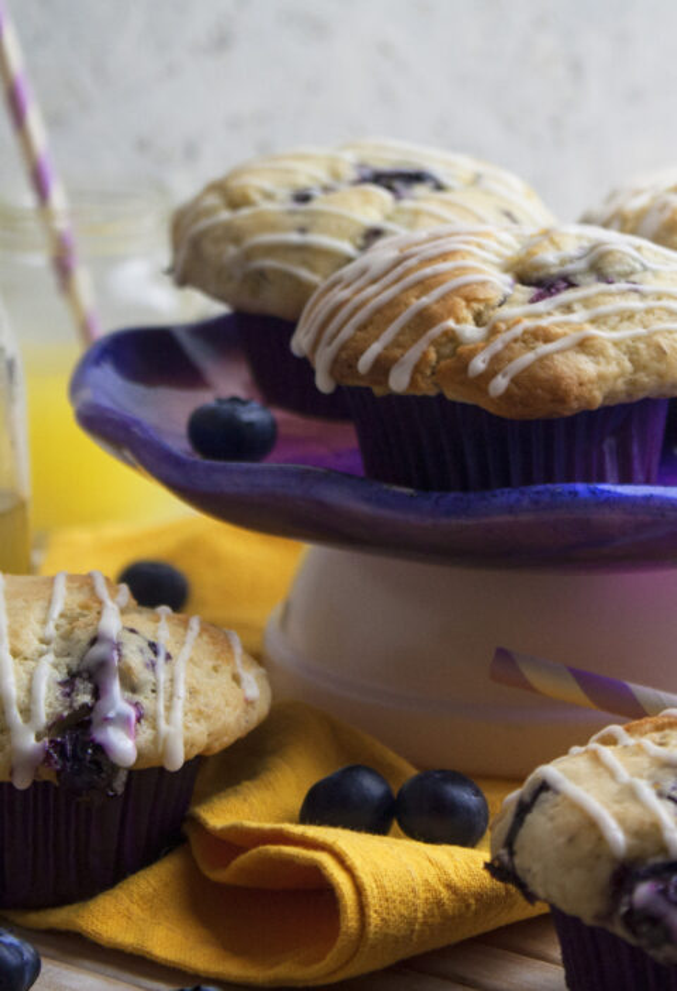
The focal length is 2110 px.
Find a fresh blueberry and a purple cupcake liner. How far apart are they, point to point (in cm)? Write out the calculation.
Fresh blueberry: pixel (350, 801), depth ≈ 39.2 cm
Purple cupcake liner: pixel (502, 442), depth ≈ 40.6 cm
Gap across the image ≈ 7.3 cm
Depth gap = 40.6 - 39.2 = 1.4 cm
Straight-line distance = √(gap across the image² + depth gap²) = √(7.3² + 1.4²) = 7.4 cm
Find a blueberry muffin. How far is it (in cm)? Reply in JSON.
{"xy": [325, 233], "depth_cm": 45.8}
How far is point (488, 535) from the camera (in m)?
0.382
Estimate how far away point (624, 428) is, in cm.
41.1
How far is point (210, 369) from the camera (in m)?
0.512
